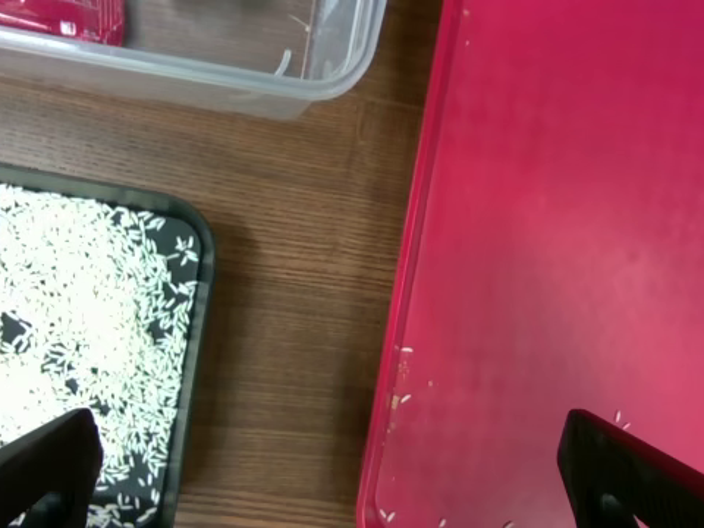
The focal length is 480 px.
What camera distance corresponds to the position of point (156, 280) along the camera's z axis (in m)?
0.233

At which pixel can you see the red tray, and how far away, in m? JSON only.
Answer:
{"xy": [568, 220], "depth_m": 0.282}

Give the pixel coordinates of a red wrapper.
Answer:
(40, 13)

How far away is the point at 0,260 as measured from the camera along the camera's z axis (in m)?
0.216

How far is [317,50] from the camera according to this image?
0.241m

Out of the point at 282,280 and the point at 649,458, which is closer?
the point at 649,458

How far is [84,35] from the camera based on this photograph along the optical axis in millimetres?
218

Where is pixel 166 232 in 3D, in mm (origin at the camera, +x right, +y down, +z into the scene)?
(-92, -16, 232)

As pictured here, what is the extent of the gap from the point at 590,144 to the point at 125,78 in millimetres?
252

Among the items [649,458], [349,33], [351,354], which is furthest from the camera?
[351,354]

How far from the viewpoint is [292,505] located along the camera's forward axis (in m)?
0.265

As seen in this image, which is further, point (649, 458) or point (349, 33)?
point (349, 33)

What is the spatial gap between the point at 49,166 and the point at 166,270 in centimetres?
7.4

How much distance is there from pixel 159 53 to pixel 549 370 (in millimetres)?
276

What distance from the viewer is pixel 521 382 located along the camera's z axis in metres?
0.285

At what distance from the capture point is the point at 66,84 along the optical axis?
0.718ft

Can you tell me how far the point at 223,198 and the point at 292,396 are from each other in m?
0.112

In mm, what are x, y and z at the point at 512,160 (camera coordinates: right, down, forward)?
(90, -58, 271)

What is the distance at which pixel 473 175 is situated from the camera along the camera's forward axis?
26.6 cm
